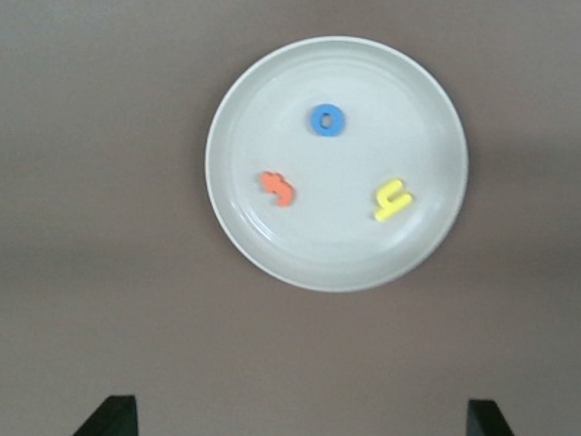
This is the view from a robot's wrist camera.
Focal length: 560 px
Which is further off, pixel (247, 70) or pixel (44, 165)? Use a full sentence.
Seen from the camera, of pixel (247, 70) and pixel (44, 165) the further one is pixel (44, 165).

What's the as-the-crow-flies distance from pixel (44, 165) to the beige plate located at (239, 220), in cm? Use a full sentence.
The distance from pixel (44, 165) to the beige plate located at (239, 220) is 16.2 cm.

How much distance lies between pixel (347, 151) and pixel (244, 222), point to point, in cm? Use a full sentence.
In the real scene, pixel (347, 151) and pixel (244, 222) are separated by 9.9 cm, point to point.

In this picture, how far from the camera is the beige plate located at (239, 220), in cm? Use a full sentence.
The distance between the lens and the beige plate located at (239, 220) is 45.2 cm.

